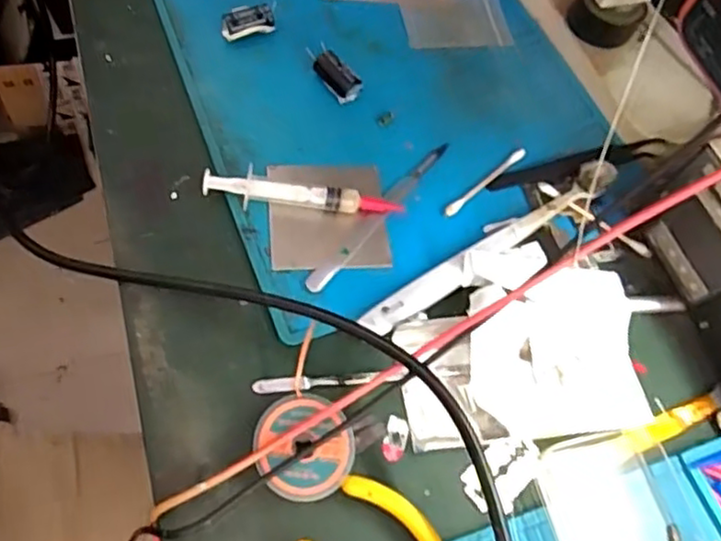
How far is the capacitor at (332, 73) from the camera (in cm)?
42.8
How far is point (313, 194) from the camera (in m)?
0.370
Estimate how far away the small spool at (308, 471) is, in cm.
30.9
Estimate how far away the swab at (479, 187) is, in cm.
40.0
